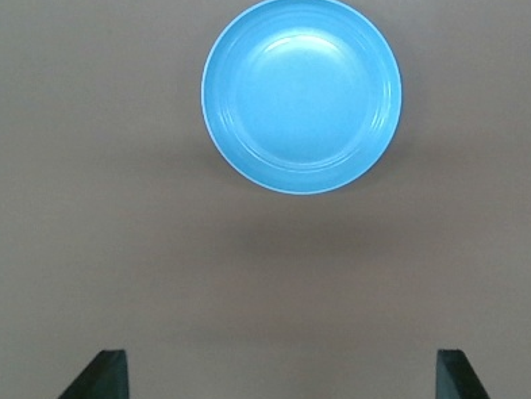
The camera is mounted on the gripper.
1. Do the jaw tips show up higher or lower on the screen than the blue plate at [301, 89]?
Lower
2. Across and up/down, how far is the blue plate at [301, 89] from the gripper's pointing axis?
Left 5 millimeters and up 103 millimeters
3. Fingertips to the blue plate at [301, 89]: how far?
Approx. 394 millimeters
